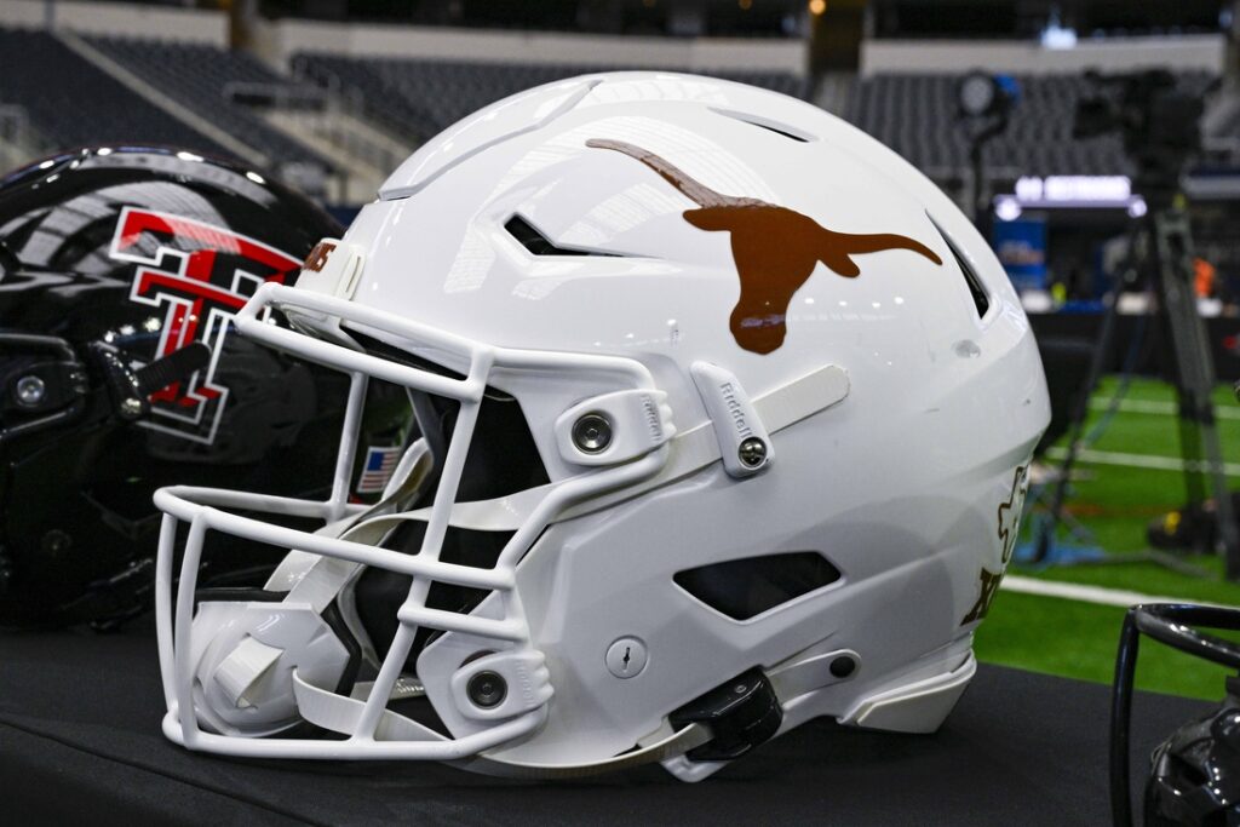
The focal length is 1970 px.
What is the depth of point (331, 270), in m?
0.714
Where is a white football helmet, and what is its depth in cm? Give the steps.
Location: (627, 452)
Edge pixels: (162, 668), (999, 271)
Span in pixels = √((999 − 162)² + (668 − 271)²) = 926 px
True span ≈ 32.7 cm
Depth = focal length × true span / span in pixels = 1970 × 32.7 / 926 = 69.6 cm
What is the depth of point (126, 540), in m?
0.852
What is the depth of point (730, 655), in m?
0.696
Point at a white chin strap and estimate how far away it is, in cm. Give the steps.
Location: (494, 515)
Edge pixels: (251, 704), (845, 391)
Span in pixels = √((845 − 251)² + (704 − 391)²) = 671 px
True span ≈ 23.8 cm
Depth = focal length × true span / span in pixels = 1970 × 23.8 / 671 = 69.9 cm
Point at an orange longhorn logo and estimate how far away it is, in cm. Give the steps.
Location: (767, 248)
Edge pixels: (585, 144), (940, 263)
Span in pixels = √((940 − 585)² + (263 − 144)²) = 374 px
True span ≈ 13.2 cm
Depth = focal length × true span / span in pixels = 1970 × 13.2 / 374 = 69.5 cm
